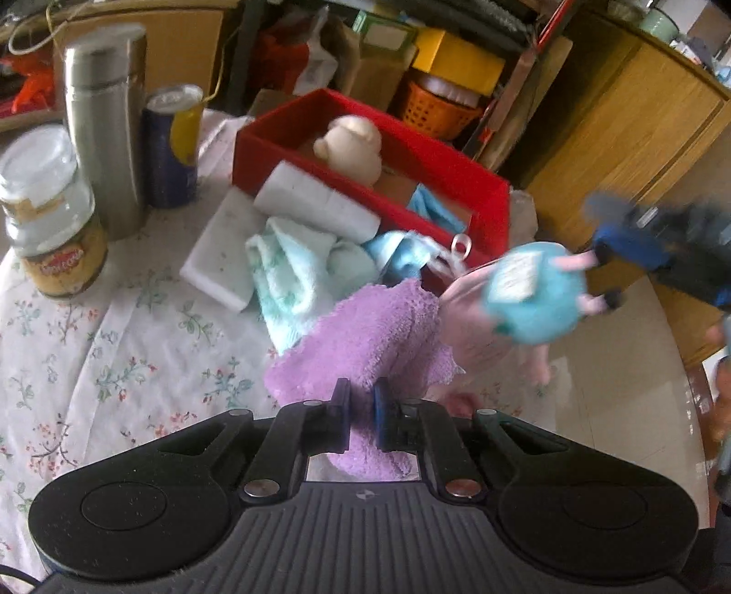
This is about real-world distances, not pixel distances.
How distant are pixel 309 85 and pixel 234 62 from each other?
0.192m

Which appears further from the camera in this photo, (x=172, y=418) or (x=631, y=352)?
(x=631, y=352)

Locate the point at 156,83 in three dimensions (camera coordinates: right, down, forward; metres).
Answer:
(-0.404, -0.439, 0.464)

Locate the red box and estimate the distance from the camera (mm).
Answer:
(411, 141), 392 mm

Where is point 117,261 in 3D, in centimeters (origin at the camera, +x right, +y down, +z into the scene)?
(-22.4, -4.4, 25.0)

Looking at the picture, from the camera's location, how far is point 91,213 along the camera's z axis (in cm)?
18.0

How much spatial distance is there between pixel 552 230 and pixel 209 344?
32.00 inches

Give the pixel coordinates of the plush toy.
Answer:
(526, 297)

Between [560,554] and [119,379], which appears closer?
[560,554]

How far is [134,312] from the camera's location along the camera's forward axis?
242 millimetres

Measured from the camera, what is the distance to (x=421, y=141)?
1.276 ft

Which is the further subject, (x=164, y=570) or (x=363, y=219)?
(x=363, y=219)

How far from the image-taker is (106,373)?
0.212 meters

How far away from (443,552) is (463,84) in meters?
0.826

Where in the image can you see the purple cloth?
(375, 338)

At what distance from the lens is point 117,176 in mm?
181

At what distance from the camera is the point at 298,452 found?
0.233 ft

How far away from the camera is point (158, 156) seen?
0.204 m

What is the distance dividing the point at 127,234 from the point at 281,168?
5.82 inches

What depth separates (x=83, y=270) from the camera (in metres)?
0.204
